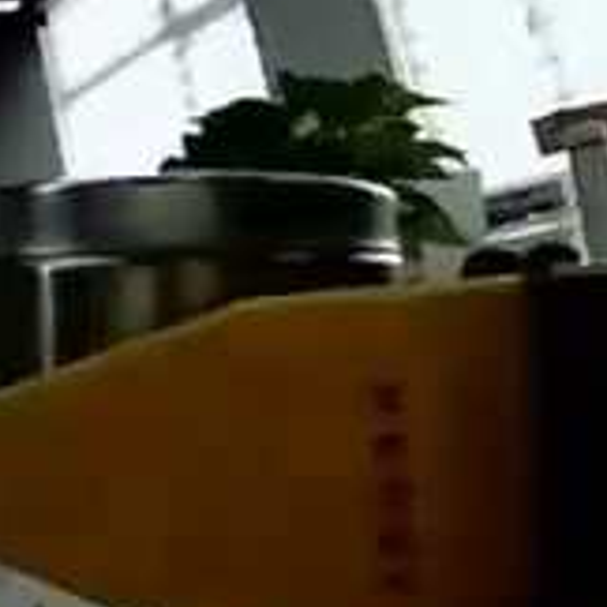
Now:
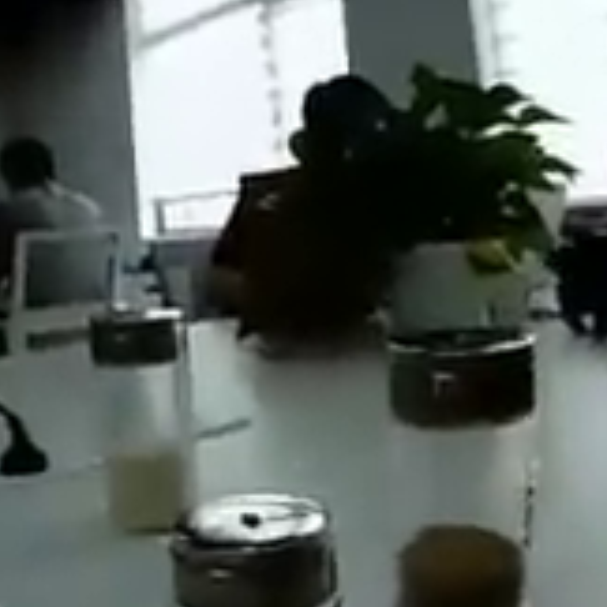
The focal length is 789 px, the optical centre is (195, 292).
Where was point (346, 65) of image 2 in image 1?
[259, 88]
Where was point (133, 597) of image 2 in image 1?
out of view
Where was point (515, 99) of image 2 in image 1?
[390, 88]
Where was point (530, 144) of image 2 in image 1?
[409, 133]
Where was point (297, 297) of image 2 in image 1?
hidden
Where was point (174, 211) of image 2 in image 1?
hidden
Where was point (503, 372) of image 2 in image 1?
moved
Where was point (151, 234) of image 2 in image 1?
hidden
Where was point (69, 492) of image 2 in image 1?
out of view
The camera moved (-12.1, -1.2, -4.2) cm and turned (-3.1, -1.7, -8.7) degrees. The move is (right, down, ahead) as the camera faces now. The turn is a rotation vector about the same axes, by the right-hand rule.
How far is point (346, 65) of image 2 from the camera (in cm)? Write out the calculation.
In image 1: (259, 88)
Lens distortion: too large to triangulate
Depth ~ 312.9 cm
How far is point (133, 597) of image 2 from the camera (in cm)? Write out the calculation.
In image 1: out of view, so can't triangulate
Depth ~ 34.9 cm
